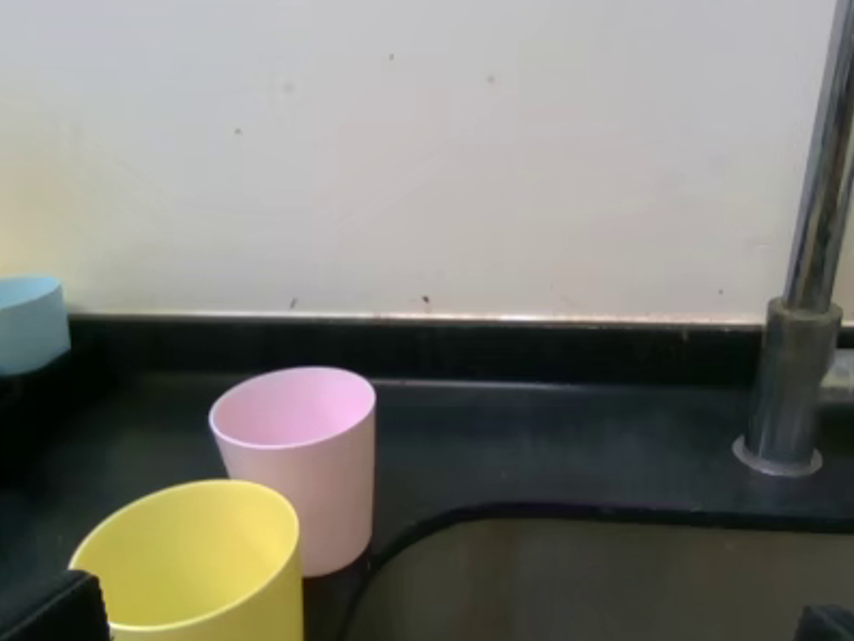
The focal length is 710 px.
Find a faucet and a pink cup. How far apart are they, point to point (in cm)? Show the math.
Faucet: pixel (809, 375), depth ≈ 37.8 cm
Pink cup: pixel (293, 416), depth ≈ 35.6 cm
Gap across the image ≈ 27.4 cm
Depth gap = 37.8 − 35.6 = 2.2 cm
Straight-line distance = √(gap across the image² + depth gap²) = √(27.4² + 2.2²) = 27.5 cm
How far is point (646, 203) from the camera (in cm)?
45.4
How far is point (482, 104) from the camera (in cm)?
44.2
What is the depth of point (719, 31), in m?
0.41
